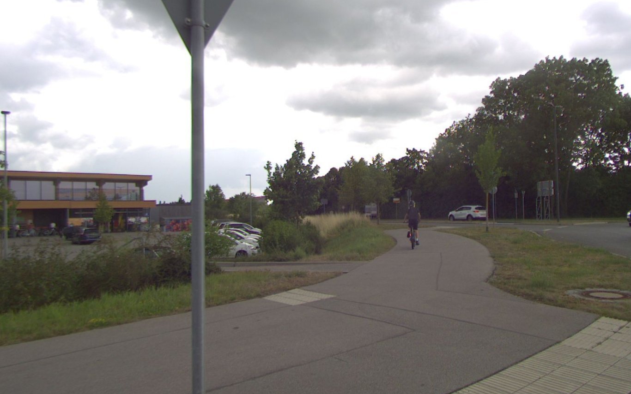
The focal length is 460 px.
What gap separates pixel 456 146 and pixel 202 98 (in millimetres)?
65614

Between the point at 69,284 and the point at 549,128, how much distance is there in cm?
4648

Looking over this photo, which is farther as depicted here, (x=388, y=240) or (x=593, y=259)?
(x=388, y=240)

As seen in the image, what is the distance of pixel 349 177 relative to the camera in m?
45.7

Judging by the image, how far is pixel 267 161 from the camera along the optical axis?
25178 millimetres

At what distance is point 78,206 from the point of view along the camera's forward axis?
61.5m

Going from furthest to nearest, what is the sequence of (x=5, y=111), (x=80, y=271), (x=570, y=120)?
(x=570, y=120) → (x=5, y=111) → (x=80, y=271)

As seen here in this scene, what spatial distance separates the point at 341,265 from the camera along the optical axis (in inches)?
450

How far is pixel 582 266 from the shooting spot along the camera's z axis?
9352 millimetres

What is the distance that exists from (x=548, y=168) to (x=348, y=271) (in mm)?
40854

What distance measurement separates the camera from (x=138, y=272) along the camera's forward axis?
10.2m

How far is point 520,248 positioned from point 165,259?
1005 cm

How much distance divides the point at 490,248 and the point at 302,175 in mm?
12158

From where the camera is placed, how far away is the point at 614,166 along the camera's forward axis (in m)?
54.5

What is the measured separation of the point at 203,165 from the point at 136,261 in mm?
8650

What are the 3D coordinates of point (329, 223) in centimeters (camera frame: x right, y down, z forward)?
(116, 198, 3565)

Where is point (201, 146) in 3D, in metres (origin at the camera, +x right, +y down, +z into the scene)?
(-0.53, -0.23, 2.19)

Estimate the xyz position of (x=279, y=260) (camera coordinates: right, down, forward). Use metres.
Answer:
(-1.01, 1.74, 13.08)

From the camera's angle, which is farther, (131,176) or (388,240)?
(131,176)

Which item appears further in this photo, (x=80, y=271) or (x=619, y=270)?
(x=80, y=271)

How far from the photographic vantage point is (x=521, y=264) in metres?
10.2

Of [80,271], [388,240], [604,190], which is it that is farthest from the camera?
[604,190]

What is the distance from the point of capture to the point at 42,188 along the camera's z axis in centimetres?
7408
